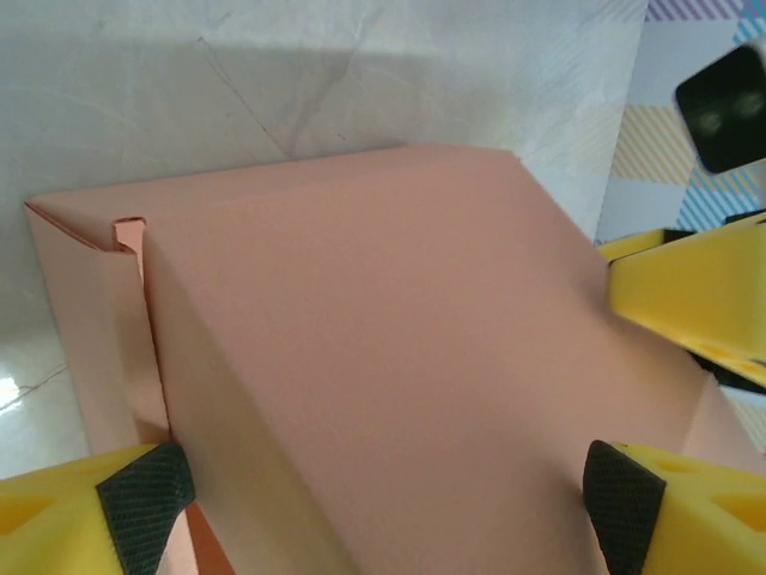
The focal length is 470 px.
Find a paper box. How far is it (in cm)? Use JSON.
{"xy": [391, 352], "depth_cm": 9.1}
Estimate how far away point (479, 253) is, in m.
0.125
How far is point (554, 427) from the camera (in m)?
0.100
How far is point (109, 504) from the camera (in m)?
0.072
